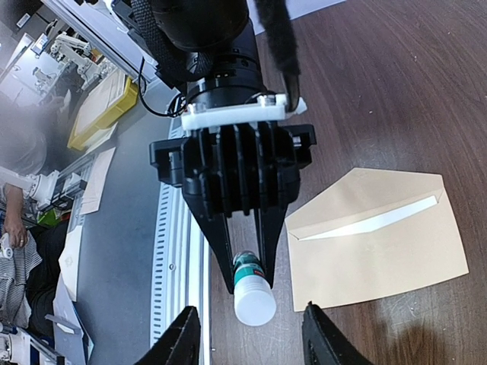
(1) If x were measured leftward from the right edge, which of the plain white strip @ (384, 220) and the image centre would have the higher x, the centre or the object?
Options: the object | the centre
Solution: the centre
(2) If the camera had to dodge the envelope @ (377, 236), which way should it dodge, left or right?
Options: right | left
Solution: left
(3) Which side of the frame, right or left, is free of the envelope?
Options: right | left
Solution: left
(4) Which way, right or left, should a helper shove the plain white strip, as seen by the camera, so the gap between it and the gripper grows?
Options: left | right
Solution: right
